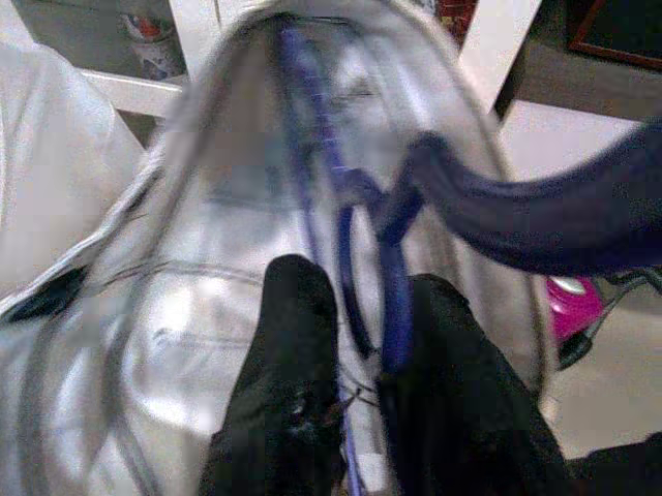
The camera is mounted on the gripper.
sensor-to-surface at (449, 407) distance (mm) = 62
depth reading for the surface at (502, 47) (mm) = 442
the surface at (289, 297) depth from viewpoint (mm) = 74
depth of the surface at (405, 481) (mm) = 66
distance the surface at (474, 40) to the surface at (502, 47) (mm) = 30
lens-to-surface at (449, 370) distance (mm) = 64
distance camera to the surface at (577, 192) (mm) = 45
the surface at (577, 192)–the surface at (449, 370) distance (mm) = 33
